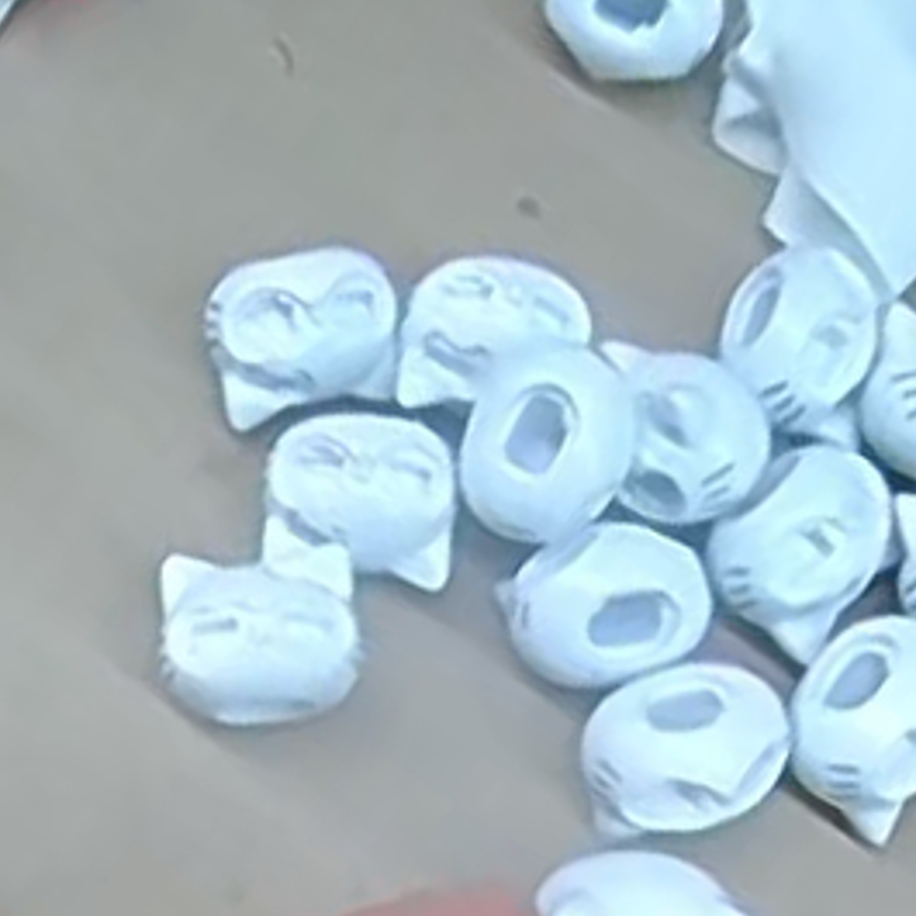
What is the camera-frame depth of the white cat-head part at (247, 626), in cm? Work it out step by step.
Edge pixels: (159, 636), (360, 636)
Actual size parallel to the image plane ≈ 2.7 cm
Size in pixels = 360 - 159 = 201 px
Focal length ≈ 2010 px
Distance from the camera = focal length × actual size / size in pixels = 2010 × 2.7 / 201 = 27.0 cm
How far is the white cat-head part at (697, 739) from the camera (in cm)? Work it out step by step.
Edge pixels: (579, 750), (789, 750)
Actual size parallel to the image plane ≈ 2.7 cm
Size in pixels = 789 - 579 = 210 px
Distance from the camera = focal length × actual size / size in pixels = 2010 × 2.7 / 210 = 25.8 cm
